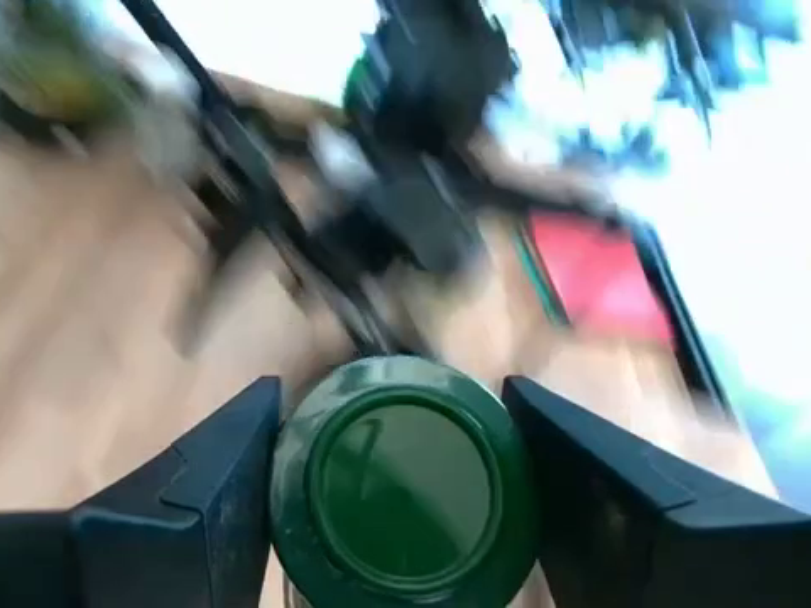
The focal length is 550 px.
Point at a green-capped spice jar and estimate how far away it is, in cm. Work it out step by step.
Pixel: (402, 500)
Endpoints: (272, 482), (529, 482)
Span in pixels = 529 - 272 = 257 px
True span: about 3.9 cm
Distance = focal length * true span / span in pixels = 550 * 3.9 / 257 = 8.3 cm
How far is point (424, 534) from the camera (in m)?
0.080
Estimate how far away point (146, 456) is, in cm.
36.0
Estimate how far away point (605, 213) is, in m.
0.683
